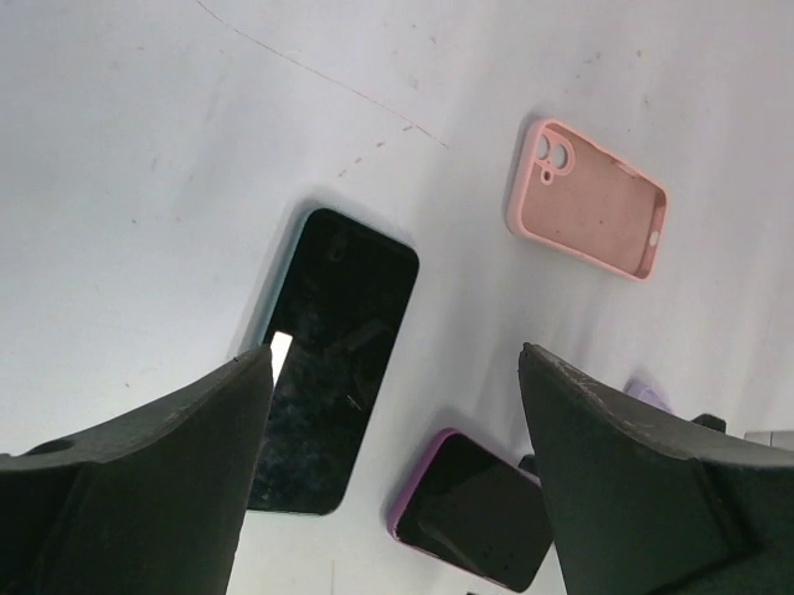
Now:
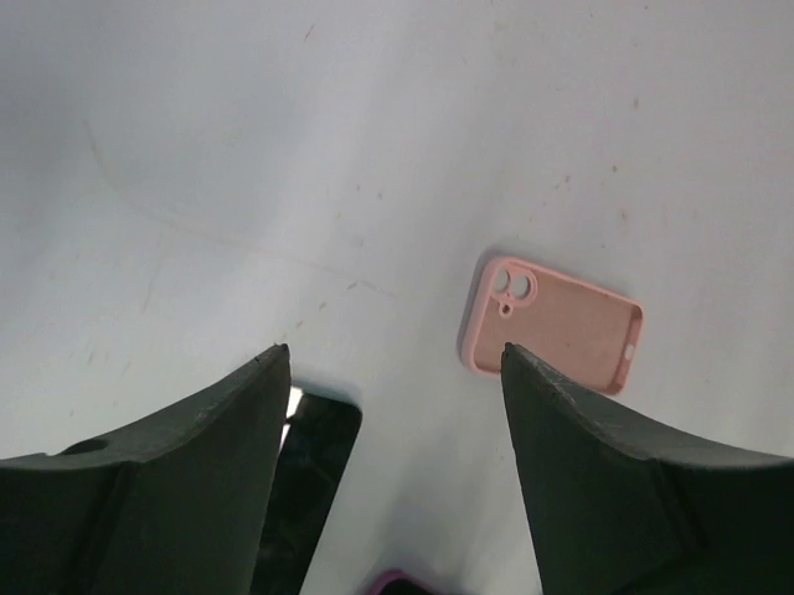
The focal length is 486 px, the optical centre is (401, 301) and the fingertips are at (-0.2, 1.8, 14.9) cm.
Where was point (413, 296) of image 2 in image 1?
[464, 149]
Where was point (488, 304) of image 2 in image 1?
[531, 171]
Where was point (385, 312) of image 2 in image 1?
[437, 161]
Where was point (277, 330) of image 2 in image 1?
[338, 164]
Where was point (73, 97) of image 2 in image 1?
out of view
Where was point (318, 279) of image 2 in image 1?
[376, 116]
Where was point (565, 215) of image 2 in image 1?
[596, 90]
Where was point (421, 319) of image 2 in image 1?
[471, 173]
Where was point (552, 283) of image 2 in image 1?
[587, 156]
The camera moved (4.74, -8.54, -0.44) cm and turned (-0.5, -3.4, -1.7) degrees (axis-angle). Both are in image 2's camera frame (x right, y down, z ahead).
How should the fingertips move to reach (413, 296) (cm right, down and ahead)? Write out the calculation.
Same point in image 1: (464, 149)
Lens distortion: small
With the camera's turn undone = (464, 149) rotated by (0.5, 3.4, 1.7) degrees = (498, 145)
Disparity in y = 145 − 296 = -151 px
Pixels from centre = 145 − 301 = -156 px
Depth = (focal length × move down − pixels from centre × move ahead) ÷ disparity = (486 × (-8.54) − (-156) × (-0.44)) ÷ (-151) = (-4150.44 − 68.64) ÷ (-151) = -4219.08 ÷ (-151) = 27.9 cm
Right of the camera = (x − centre x) × depth ÷ focal length = (413 − 401) × 27.9 ÷ 486 = 0.7 cm
Down from the camera = (y − centre y) × depth ÷ focal length = (296 − 301) × 27.9 ÷ 486 = -0.3 cm
Offset = (right, down, depth) − fingertips = (0.7, -0.3, 27.9) − (-0.2, 1.8, 14.9) = (0.9, -2.1, 13.0) cm
Between the fingers? no
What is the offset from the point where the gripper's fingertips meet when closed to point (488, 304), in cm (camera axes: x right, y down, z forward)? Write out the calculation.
Same point in image 1: (531, 171)
Lens distortion: small
With the camera's turn undone = (531, 171) rotated by (0.5, 3.4, 1.7) degrees = (567, 168)
Disparity in y = 168 − 304 = -136 px
Pixels from centre = 168 − 301 = -133 px
Depth = (focal length × move down − pixels from centre × move ahead) ÷ disparity = (486 × (-8.54) − (-133) × (-0.44)) ÷ (-136) = (-4150.44 − 58.52) ÷ (-136) = -4208.96 ÷ (-136) = 30.9 cm
Right of the camera = (x − centre x) × depth ÷ focal length = (488 − 401) × 30.9 ÷ 486 = 5.5 cm
Down from the camera = (y − centre y) × depth ÷ focal length = (304 − 301) × 30.9 ÷ 486 = 0.2 cm
Offset = (right, down, depth) − fingertips = (5.5, 0.2, 30.9) − (-0.2, 1.8, 14.9) = (5.7, -1.6, 16.0) cm
Between the fingers? no
